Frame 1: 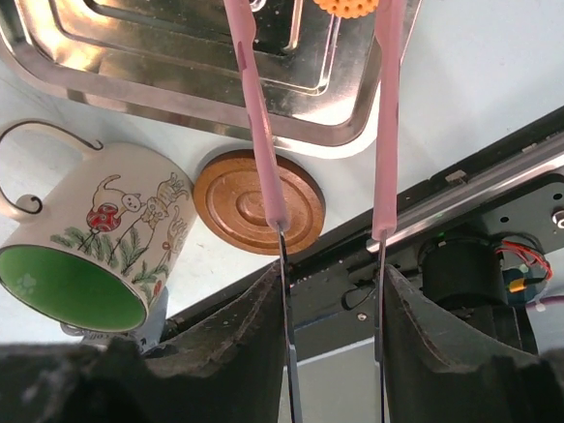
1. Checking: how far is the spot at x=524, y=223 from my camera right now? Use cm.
From the lens, the spot at x=524, y=223 is about 30.1 cm away.
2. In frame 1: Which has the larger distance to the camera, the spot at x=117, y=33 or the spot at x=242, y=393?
Out of the spot at x=117, y=33 and the spot at x=242, y=393, the one further from the camera is the spot at x=117, y=33.
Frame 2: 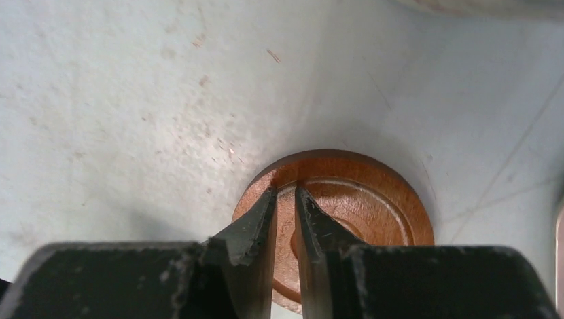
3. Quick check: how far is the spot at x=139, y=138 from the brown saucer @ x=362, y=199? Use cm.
The direct distance between the spot at x=139, y=138 and the brown saucer @ x=362, y=199 works out to 12.6 cm.
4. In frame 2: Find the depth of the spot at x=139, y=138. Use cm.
By my estimate, the spot at x=139, y=138 is 16.4 cm from the camera.
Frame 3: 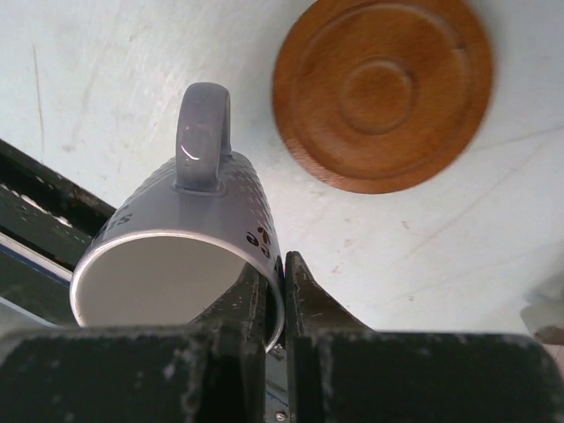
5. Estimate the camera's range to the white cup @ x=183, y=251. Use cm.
In this image, the depth of the white cup @ x=183, y=251 is roughly 15.6 cm.
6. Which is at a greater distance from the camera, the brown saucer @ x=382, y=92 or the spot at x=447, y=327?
Out of the brown saucer @ x=382, y=92 and the spot at x=447, y=327, the one further from the camera is the spot at x=447, y=327.
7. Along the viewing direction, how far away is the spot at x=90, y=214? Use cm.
The distance from the camera to the spot at x=90, y=214 is 27.5 cm.
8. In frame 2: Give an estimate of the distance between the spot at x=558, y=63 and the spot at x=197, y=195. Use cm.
Straight-line distance, the spot at x=558, y=63 to the spot at x=197, y=195: 18.2 cm.
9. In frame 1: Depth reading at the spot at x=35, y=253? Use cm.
The range from the camera to the spot at x=35, y=253 is 30.3 cm.
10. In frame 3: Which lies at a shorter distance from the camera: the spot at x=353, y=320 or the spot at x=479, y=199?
For the spot at x=353, y=320 versus the spot at x=479, y=199, closer to the camera is the spot at x=353, y=320.
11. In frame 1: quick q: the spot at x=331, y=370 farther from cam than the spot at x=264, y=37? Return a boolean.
True
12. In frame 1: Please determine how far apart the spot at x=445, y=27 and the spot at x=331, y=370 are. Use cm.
The actual distance between the spot at x=445, y=27 and the spot at x=331, y=370 is close to 44.2 cm.
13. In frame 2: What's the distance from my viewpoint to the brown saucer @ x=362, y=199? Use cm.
The distance between the lens and the brown saucer @ x=362, y=199 is 14.9 cm.
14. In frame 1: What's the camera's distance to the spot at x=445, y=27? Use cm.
The distance from the camera to the spot at x=445, y=27 is 22.9 cm.
